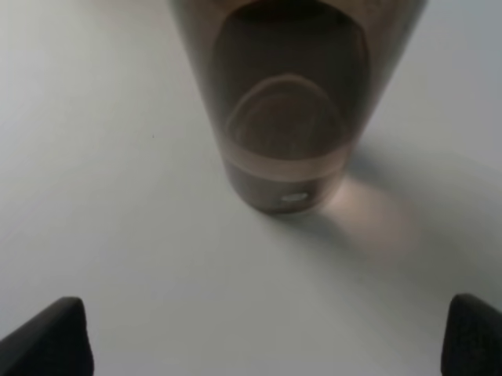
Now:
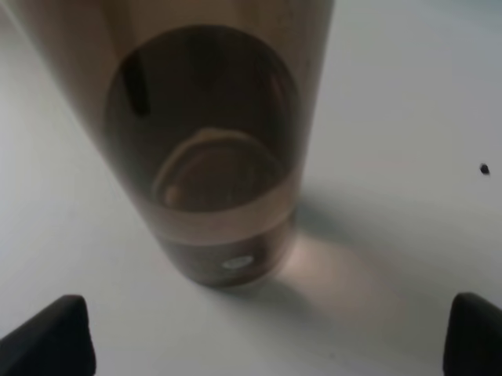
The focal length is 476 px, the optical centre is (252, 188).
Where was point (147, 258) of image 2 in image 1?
[213, 180]
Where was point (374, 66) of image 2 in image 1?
[440, 25]
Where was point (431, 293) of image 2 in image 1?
[453, 242]
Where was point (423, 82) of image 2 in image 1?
[484, 46]
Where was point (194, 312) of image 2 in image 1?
[248, 230]
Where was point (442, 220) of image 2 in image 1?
[476, 180]
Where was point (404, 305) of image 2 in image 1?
[427, 248]
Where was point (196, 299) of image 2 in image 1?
[251, 220]
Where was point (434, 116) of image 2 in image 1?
[488, 81]
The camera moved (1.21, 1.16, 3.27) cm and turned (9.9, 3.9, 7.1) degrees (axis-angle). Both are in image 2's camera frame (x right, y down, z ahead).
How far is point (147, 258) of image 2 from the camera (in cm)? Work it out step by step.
Match in image 1: (213, 180)
Lens distortion: small
Corrected for the turn = (213, 180) rotated by (-9.9, -3.9, -7.1) degrees = (184, 270)
Shift in x = 184 - 147 = 37 px
Pixels from centre = 184 - 252 = -68 px
Depth = (focal length * move right - pixels from centre * move ahead) / shift = (476 * 1.21 - (-68) * 3.27) / 37 = (575.96 - (-222.36)) / 37 = 798.32 / 37 = 21.6 cm
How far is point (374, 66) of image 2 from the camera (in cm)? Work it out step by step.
Match in image 1: (440, 25)
Lens distortion: small
Corrected for the turn = (440, 25) rotated by (-9.9, -3.9, -7.1) degrees = (381, 97)
Shift in y = 97 - 66 = 31 px
Pixels from centre = 97 - 188 = -91 px
Depth = (focal length * move down - pixels from centre * move ahead) / shift = (476 * 1.16 - (-91) * 3.27) / 31 = (552.16 - (-297.57)) / 31 = 849.73 / 31 = 27.4 cm
